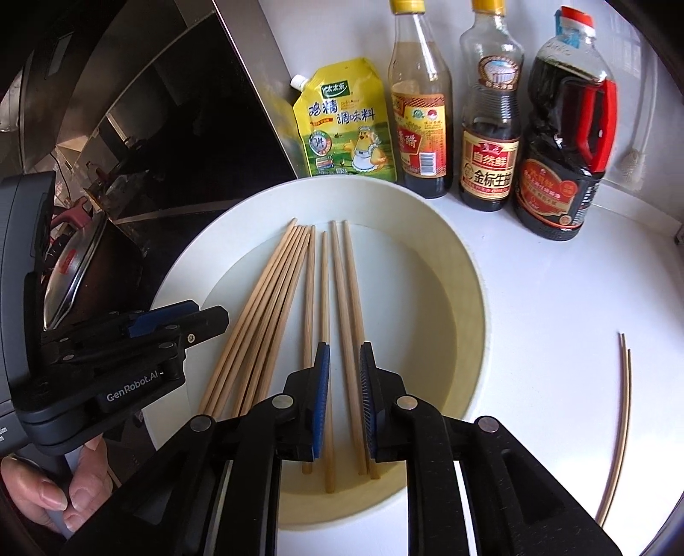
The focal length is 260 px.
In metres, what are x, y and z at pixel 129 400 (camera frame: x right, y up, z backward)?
(-0.082, -0.042, -0.069)

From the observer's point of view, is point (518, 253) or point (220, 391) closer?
point (220, 391)

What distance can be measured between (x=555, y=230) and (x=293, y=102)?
360 millimetres

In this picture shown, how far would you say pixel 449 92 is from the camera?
186mm

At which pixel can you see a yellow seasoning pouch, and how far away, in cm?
(346, 124), 28.9 cm

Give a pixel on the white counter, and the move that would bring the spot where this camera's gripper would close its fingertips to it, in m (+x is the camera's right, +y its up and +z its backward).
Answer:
(555, 300), offset (0.209, 0.028, -0.068)

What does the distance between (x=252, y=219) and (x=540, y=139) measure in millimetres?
312

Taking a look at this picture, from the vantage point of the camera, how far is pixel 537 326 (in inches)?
7.56

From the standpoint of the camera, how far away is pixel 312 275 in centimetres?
24.7

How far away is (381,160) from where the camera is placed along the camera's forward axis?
30.8 cm

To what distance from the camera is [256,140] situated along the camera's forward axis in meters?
0.282

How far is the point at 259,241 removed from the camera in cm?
29.0

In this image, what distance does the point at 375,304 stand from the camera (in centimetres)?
21.8

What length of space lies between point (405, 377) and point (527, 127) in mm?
264

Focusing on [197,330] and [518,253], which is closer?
[197,330]

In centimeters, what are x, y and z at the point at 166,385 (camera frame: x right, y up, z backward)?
(-7.5, -4.0, -8.8)

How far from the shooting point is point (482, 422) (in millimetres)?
65

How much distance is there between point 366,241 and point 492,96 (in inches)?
7.64

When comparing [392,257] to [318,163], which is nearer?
[392,257]
